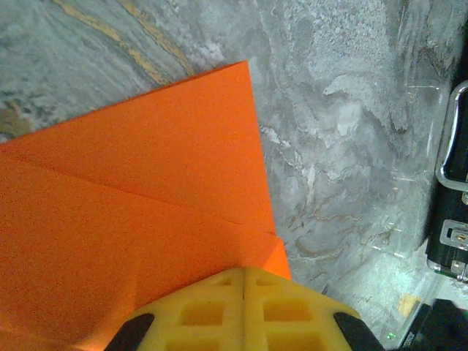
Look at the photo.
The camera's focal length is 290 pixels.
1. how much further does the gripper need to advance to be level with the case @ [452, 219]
That'd be 17.5 cm.
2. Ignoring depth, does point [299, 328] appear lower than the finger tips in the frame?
Yes.
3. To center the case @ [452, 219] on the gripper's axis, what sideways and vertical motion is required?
Go 21.5 cm to the right and 9.3 cm down.
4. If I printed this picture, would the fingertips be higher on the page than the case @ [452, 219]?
No.
